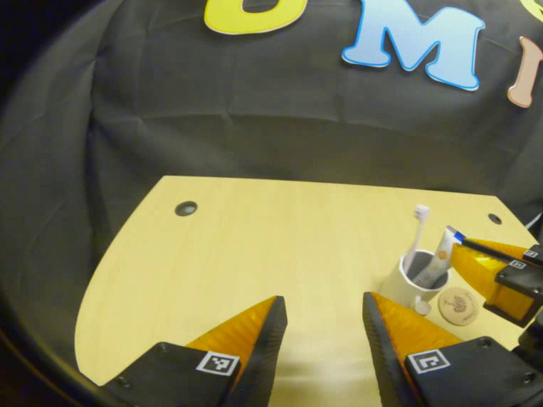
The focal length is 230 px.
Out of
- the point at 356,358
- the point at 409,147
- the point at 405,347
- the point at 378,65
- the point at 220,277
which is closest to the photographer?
the point at 405,347

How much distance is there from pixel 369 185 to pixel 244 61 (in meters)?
0.573

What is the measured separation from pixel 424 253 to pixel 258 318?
27.5 centimetres

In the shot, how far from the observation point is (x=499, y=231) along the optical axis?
392 mm

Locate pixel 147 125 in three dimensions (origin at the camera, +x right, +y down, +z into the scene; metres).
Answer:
(-0.444, -0.290, 0.652)

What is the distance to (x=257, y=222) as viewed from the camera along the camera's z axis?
18.61 inches

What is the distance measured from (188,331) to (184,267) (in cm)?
13.2

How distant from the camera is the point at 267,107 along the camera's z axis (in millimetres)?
582

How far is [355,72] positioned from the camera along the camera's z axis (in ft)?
1.526

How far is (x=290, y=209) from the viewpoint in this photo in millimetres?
510

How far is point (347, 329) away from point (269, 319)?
223 mm

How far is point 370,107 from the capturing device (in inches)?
20.28

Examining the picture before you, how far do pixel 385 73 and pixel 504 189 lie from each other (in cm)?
71.5

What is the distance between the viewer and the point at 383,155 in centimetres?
59.3

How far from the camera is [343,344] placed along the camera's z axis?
24.2 cm

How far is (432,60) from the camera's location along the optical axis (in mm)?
367

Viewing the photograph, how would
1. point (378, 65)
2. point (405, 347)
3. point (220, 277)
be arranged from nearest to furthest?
1. point (405, 347)
2. point (220, 277)
3. point (378, 65)

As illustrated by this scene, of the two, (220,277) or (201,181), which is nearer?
(220,277)

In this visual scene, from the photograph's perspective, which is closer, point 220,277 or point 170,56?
point 220,277

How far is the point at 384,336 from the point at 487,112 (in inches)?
30.51

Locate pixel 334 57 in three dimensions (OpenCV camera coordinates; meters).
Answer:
(0.135, -0.433, 0.454)

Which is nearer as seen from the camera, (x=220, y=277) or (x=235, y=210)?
(x=220, y=277)

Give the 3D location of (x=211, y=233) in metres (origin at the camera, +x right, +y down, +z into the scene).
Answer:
(-0.124, 0.068, 0.442)
